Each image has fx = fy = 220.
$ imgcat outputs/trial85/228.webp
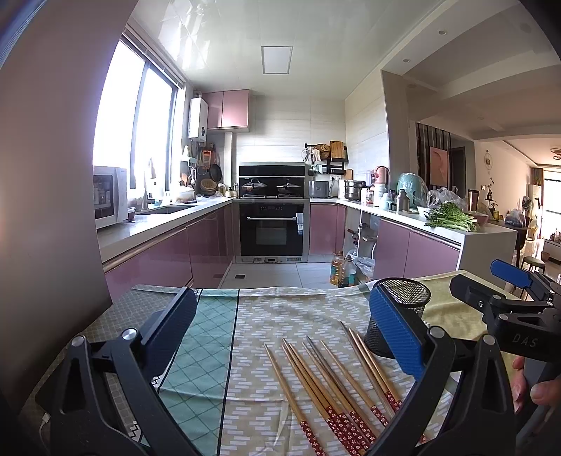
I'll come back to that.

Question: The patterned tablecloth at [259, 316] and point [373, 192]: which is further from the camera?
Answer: Point [373, 192].

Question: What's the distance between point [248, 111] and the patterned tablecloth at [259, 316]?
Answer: 279 centimetres.

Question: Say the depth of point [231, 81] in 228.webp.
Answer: 220 centimetres.

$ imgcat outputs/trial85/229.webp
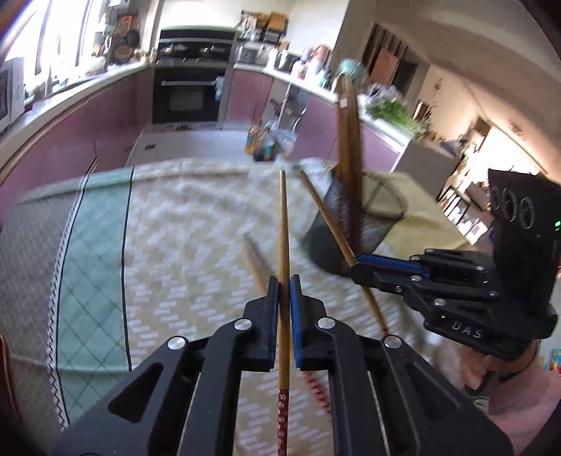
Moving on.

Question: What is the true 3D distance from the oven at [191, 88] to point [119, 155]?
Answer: 114 centimetres.

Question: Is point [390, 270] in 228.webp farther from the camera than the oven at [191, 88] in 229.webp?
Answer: No.

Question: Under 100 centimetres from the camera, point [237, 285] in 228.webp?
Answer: No.

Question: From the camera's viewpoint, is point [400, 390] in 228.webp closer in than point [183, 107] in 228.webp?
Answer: Yes.

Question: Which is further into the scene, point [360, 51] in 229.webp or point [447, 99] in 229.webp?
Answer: Point [447, 99] in 229.webp.

